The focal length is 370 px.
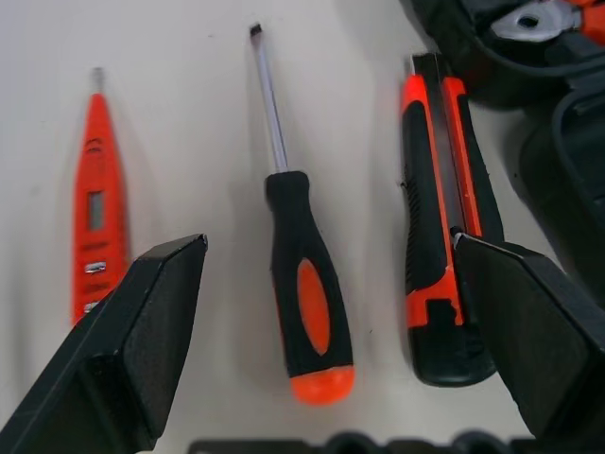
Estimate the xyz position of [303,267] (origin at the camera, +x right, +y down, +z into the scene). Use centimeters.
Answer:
(0.1, 1.2, 12.1)

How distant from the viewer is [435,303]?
123mm

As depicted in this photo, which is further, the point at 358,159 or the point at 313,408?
the point at 358,159

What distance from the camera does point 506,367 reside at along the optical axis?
0.078 metres

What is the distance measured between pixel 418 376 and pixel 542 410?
0.179 ft

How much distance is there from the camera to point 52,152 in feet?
0.450

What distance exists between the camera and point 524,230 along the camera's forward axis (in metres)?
0.141

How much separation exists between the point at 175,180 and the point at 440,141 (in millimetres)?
104

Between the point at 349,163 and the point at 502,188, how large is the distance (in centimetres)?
6.2

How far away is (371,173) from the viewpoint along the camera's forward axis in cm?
14.4

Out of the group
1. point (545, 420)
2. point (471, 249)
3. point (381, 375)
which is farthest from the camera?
point (381, 375)

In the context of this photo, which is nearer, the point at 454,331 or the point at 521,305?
the point at 521,305

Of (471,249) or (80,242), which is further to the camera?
(80,242)

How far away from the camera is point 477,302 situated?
90mm

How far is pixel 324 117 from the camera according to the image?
150 millimetres

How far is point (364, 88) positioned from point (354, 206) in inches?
2.15

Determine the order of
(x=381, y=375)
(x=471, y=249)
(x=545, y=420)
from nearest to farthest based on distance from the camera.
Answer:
(x=545, y=420) < (x=471, y=249) < (x=381, y=375)

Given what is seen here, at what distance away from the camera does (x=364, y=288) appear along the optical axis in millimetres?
128

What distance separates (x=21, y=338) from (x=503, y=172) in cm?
18.2

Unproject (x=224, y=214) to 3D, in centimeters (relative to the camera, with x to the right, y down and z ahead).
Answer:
(-2.8, -0.5, 13.4)

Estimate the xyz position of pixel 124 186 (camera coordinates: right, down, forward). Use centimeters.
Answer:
(-6.4, -1.5, 13.6)

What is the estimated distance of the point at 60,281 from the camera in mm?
123
